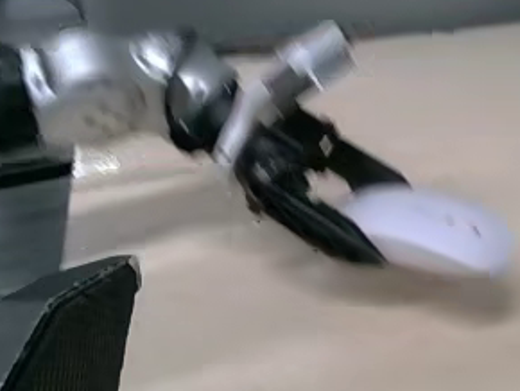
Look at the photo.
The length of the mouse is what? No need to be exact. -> Around 9 cm
